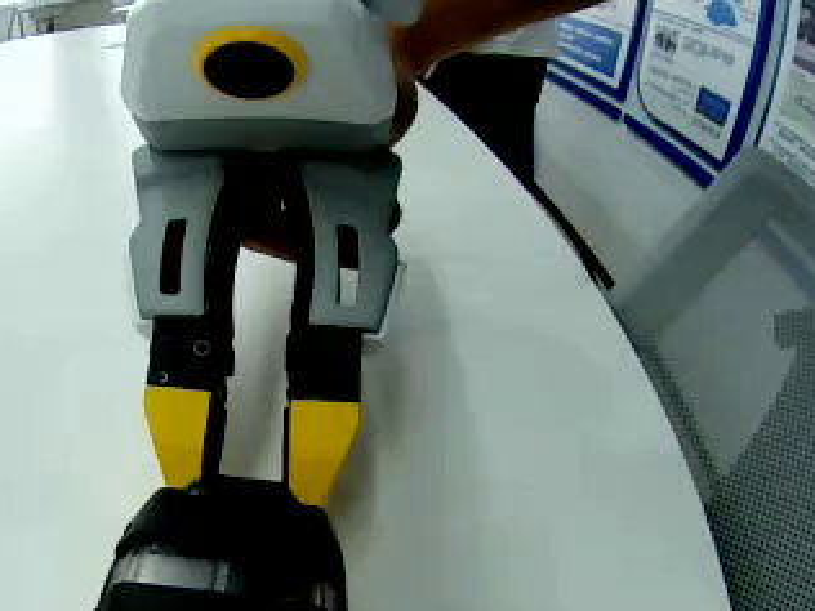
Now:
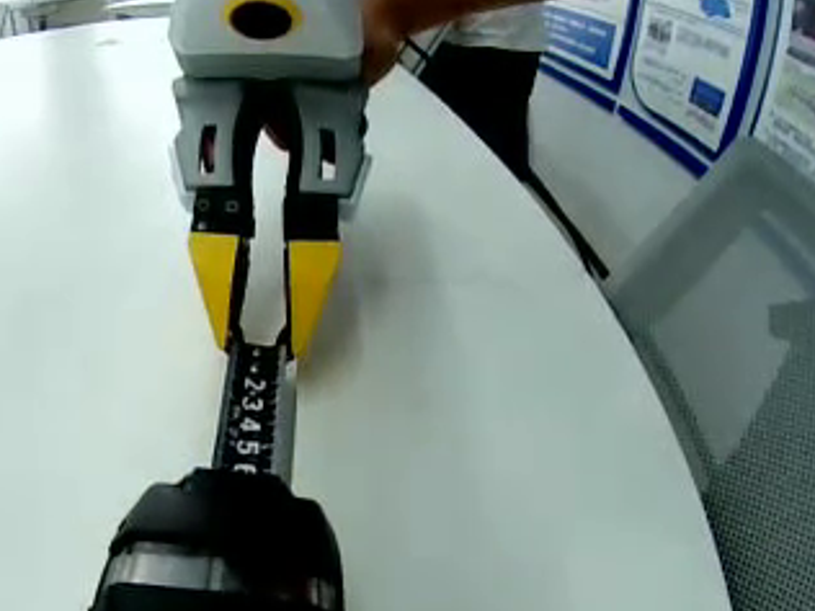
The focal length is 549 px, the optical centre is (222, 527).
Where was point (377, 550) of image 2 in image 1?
[380, 554]
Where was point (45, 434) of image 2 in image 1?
[48, 435]
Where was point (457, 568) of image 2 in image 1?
[460, 572]
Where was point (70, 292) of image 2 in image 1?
[75, 295]
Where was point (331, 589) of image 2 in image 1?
[334, 592]
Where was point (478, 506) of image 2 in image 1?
[480, 511]
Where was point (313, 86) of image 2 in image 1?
moved
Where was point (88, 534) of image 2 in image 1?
[91, 536]
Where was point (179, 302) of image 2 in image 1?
hidden
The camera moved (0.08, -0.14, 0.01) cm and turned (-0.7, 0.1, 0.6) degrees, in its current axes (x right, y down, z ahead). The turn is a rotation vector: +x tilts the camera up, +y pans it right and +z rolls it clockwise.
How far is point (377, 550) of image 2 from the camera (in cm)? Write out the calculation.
Match in image 1: (380, 554)
Lens distortion: small
With the camera's turn undone = (380, 554) rotated by (0.7, -0.1, -0.6) degrees = (379, 546)
Shift in y = 546 - 550 = -4 px, too small to triangulate
Depth ≈ 18.6 cm
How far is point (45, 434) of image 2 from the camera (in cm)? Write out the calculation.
Match in image 1: (48, 435)
Lens distortion: too large to triangulate
Depth ≈ 21.3 cm
